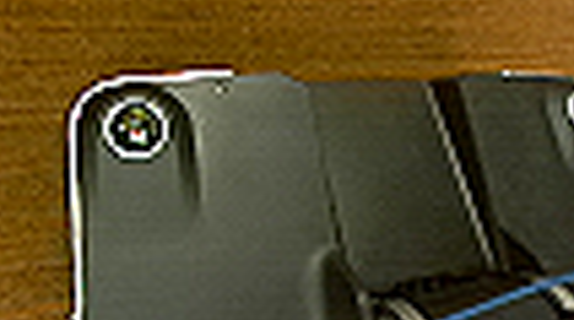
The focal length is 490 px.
Of point (170, 235) and point (381, 176), which sits deeper in the scene?

Point (381, 176) is farther.

How far away from the viewer does point (138, 187) sit?

Close to 442 millimeters.

depth of point (138, 62)

About 720 millimeters.

